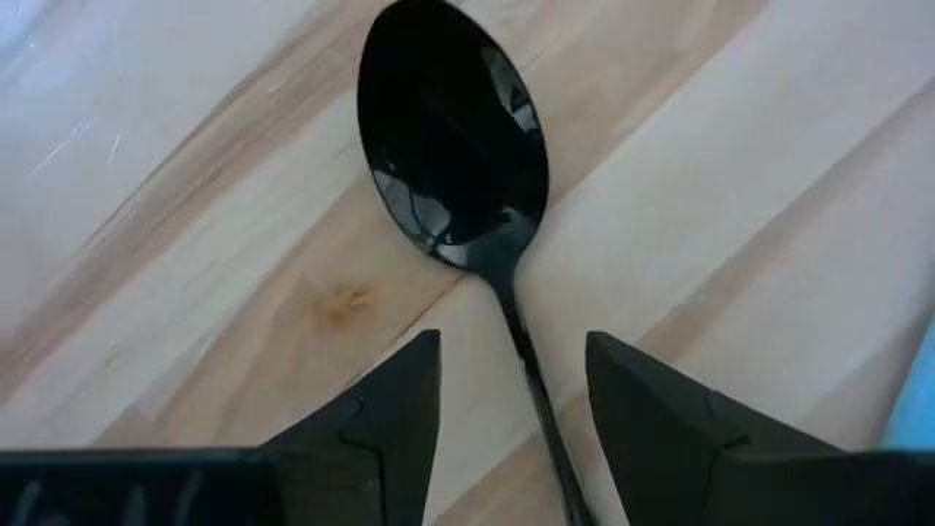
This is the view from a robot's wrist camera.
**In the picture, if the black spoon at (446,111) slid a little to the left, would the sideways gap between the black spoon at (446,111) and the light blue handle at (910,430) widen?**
yes

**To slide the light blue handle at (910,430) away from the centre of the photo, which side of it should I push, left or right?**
left

